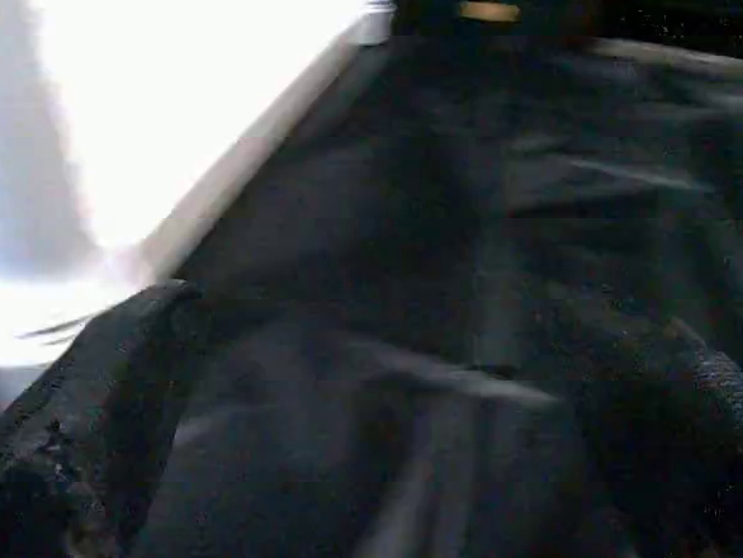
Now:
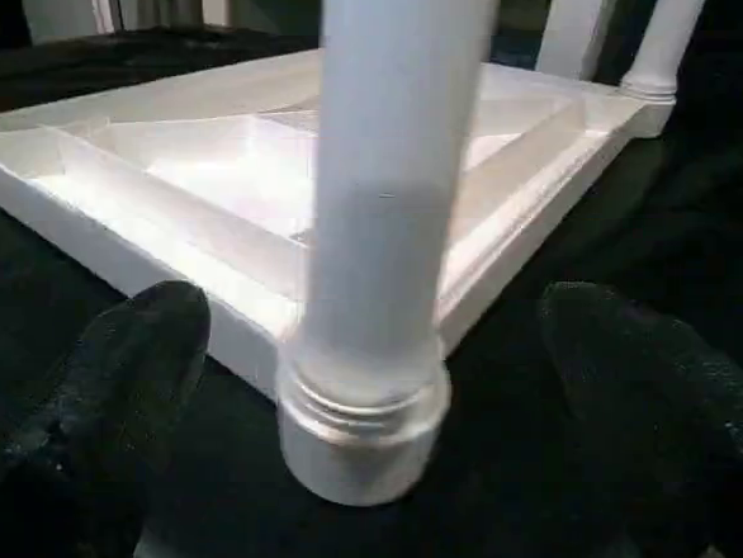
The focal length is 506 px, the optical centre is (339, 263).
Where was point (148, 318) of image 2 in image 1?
on the gripper
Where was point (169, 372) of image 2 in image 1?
on the gripper
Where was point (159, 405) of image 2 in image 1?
on the gripper
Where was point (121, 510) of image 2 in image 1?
on the gripper
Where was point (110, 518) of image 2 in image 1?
on the gripper
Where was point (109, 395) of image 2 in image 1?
on the gripper
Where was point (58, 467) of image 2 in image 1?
on the gripper
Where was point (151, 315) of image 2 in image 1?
on the gripper
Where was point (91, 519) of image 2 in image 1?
on the gripper
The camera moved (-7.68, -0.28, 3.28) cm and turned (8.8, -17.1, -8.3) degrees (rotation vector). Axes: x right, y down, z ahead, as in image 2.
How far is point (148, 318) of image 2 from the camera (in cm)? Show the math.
Same point in image 1: it moves with the camera, so can't triangulate
Estimated depth ~ 8.0 cm
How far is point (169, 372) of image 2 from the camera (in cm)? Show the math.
Same point in image 1: it moves with the camera, so can't triangulate
Estimated depth ~ 8.1 cm
